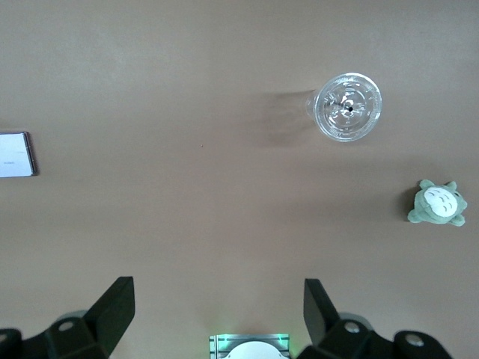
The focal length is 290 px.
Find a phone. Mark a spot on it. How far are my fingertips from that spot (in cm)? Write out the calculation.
Where the fingertips would meet: pixel (222, 286), depth ≈ 16.4 cm
Phone: pixel (16, 155), depth ≈ 55.4 cm
Ahead = object depth − fingertip depth = 55.4 − 16.4 = 39.0 cm
Right of the fingertips ≈ -42.3 cm
Down from the fingertips ≈ -10.9 cm
Distance = √(ahead² + right² + down²) = √(39.0² + (-42.3)² + (-10.9)²) = 58.6 cm
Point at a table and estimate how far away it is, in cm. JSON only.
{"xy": [218, 315], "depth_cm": 68.8}
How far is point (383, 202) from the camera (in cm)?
61.6
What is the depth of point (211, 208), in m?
0.610
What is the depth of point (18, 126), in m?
0.557
